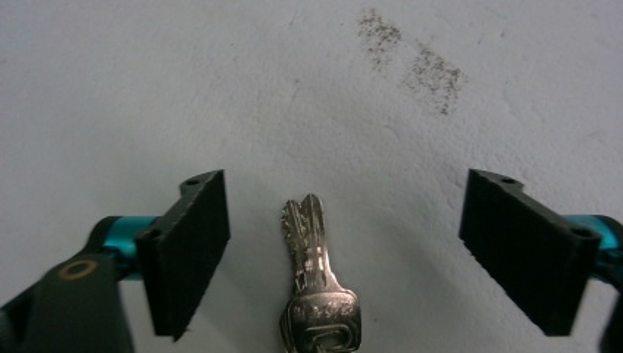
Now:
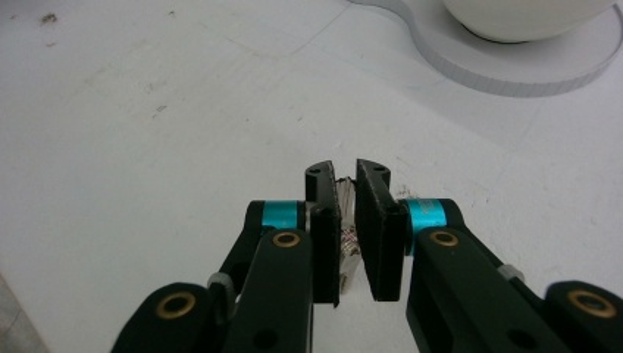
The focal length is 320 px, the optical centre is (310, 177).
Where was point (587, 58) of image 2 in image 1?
out of view
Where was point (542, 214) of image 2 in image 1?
[585, 55]
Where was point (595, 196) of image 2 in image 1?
out of view
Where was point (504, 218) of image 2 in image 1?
[526, 62]
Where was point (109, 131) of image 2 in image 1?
out of view
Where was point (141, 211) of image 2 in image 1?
out of view
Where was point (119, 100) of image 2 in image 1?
out of view
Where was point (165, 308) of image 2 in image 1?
on the gripper
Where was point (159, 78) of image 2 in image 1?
out of view
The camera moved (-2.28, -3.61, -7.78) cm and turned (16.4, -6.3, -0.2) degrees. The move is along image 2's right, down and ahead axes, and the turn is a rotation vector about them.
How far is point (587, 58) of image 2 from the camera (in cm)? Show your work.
In image 1: out of view, so can't triangulate
Depth ~ 24.9 cm
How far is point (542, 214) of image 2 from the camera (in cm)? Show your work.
In image 1: (585, 55)
Lens distortion: small
Corrected for the turn = (585, 55) rotated by (-16.4, 6.3, 0.2) degrees = (631, 146)
Disparity in x = 631 - 542 = 89 px
Pixels from centre = 631 - 310 = 321 px
Depth = (focal length * move right - pixels from centre * move ahead) / disparity = (320 * (-2.28) - 321 * (-7.78)) / 89 = (-729.6 - (-2497.38)) / 89 = 1767.78 / 89 = 19.9 cm
